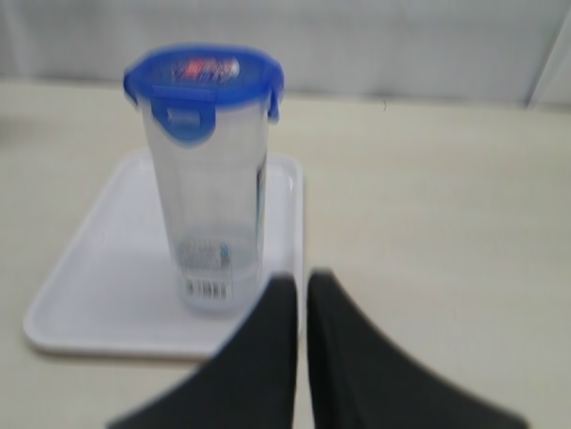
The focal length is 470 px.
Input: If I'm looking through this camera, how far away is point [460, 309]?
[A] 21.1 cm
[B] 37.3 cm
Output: B
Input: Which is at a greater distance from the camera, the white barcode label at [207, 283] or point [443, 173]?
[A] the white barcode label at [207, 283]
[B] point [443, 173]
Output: B
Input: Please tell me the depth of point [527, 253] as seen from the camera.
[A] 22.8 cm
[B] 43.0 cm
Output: B
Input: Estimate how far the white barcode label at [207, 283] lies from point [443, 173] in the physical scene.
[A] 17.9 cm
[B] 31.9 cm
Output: B
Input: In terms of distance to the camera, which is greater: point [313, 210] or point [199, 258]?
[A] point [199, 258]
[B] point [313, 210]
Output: B
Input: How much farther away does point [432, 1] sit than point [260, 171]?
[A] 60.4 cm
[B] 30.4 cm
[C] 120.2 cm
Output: B
